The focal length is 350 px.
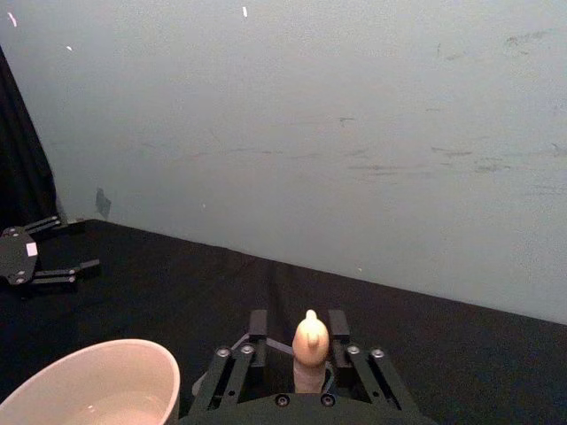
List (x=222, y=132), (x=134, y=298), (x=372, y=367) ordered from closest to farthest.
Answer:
1. (x=372, y=367)
2. (x=134, y=298)
3. (x=222, y=132)

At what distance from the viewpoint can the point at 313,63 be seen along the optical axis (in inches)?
16.45

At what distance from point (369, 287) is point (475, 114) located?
23.9 centimetres

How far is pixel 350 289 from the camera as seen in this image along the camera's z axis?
45.7 cm

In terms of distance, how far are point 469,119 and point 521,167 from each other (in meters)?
0.069

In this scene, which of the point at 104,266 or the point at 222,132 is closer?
the point at 222,132

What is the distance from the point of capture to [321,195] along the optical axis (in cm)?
47.8

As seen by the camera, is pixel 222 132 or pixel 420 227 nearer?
pixel 420 227

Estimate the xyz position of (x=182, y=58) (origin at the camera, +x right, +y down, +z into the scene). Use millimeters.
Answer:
(-151, -233, 524)

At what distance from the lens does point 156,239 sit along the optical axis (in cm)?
68.3

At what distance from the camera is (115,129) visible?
67.6cm

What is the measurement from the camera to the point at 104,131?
0.698 metres

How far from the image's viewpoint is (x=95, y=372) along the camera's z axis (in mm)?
296

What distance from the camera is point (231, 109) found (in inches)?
19.98

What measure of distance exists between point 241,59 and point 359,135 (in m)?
0.193

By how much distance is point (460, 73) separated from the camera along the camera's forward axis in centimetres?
34.1

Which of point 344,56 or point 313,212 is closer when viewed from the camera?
point 344,56

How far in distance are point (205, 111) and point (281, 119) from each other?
0.453 feet

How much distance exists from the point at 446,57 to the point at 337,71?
11.8cm

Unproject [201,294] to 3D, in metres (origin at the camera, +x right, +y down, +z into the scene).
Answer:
(-0.112, 0.114, 0.487)

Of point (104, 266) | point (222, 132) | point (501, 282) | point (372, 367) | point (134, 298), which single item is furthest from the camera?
point (104, 266)

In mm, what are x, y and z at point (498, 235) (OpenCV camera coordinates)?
(235, 25, 376)

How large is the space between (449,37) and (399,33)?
50 mm
